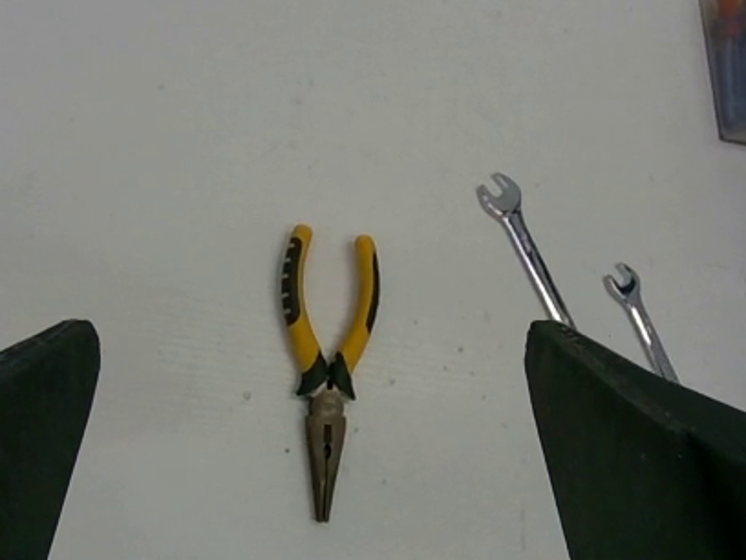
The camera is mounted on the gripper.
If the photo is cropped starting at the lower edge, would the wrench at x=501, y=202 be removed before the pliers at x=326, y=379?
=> No
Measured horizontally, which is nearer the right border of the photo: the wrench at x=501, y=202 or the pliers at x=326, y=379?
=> The wrench
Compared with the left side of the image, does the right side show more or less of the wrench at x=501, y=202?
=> More
